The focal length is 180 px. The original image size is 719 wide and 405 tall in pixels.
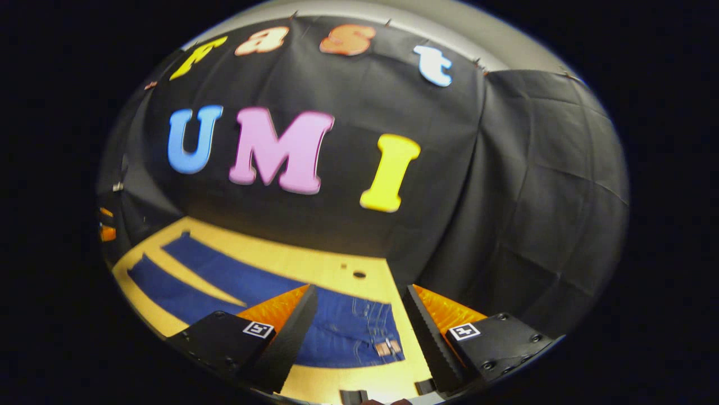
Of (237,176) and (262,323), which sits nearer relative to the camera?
(262,323)

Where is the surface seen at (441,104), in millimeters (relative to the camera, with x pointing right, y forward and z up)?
(314, 537, 449)

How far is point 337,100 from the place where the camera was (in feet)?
1.636

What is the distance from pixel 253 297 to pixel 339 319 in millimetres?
258

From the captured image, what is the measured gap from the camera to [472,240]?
2.062ft

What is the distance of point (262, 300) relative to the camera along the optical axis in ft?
1.280

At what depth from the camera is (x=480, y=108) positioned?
1.792ft

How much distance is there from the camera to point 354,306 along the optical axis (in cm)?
45.9

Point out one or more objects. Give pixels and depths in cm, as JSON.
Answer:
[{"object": "waist", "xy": [370, 332], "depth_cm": 35.4}, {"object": "jeans", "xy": [224, 281], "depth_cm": 39.7}]

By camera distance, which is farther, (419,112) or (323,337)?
(419,112)

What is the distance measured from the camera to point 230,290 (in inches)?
14.78

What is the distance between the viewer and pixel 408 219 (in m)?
0.744

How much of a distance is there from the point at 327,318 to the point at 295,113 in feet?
2.327

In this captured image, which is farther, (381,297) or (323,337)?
(381,297)

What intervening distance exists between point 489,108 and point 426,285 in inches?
39.95

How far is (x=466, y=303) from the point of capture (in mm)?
562

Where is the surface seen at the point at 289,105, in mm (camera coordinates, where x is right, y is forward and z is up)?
(-239, 477, 384)

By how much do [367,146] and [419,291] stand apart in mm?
555
